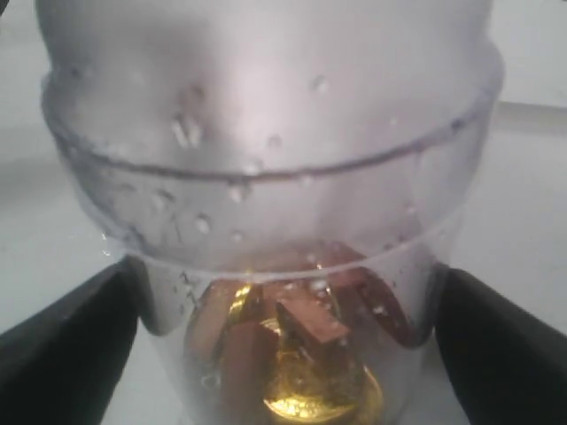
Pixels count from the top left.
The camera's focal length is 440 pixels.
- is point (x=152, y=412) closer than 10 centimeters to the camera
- no
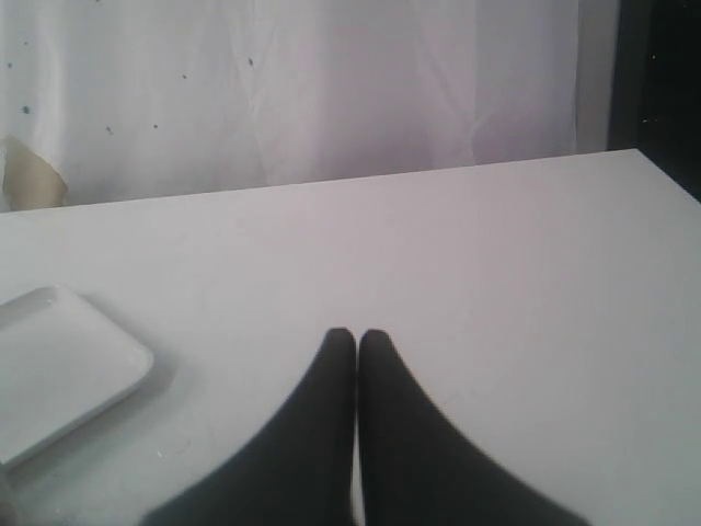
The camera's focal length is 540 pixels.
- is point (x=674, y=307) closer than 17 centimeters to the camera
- no
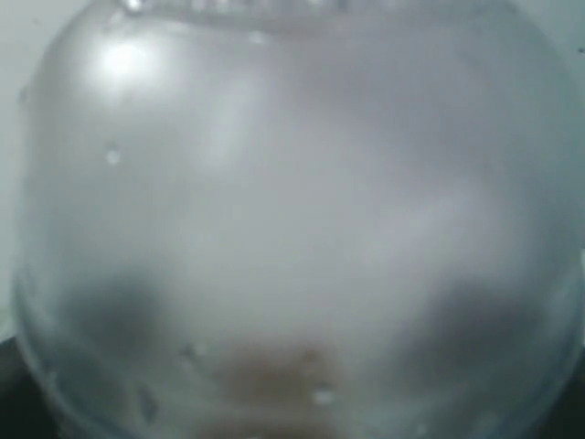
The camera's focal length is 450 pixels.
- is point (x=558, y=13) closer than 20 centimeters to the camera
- no
